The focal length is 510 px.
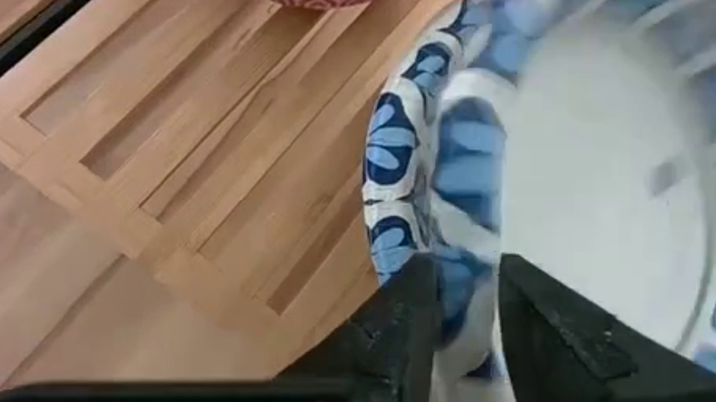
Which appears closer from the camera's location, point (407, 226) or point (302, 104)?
point (407, 226)

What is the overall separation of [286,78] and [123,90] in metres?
0.061

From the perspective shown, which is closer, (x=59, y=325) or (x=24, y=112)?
(x=24, y=112)

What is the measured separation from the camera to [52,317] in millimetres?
343

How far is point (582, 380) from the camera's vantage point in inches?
2.30

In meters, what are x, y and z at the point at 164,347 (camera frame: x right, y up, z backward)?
(-0.122, -0.094, -0.346)

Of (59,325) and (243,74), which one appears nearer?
(243,74)

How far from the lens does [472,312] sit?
100 millimetres

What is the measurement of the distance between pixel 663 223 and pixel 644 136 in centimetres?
3.4

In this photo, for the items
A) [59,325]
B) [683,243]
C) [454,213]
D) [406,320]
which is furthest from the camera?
[59,325]

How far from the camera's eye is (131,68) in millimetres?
208

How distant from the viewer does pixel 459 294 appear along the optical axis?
10.0 centimetres

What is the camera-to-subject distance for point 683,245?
0.602 ft

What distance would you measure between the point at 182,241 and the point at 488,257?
13.3 cm

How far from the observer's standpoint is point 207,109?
0.683ft

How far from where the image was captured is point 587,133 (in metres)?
0.167

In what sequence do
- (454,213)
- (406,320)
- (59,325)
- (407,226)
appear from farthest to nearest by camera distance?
(59,325) > (407,226) > (454,213) > (406,320)

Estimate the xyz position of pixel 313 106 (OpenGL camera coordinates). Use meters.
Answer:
(-0.018, 0.039, -0.214)

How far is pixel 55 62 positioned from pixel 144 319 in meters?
0.194

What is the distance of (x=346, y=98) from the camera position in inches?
8.52

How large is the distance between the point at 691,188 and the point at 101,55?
0.235m

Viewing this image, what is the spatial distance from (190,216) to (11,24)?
0.325 ft

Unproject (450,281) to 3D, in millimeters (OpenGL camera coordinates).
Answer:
(18, -16, -100)
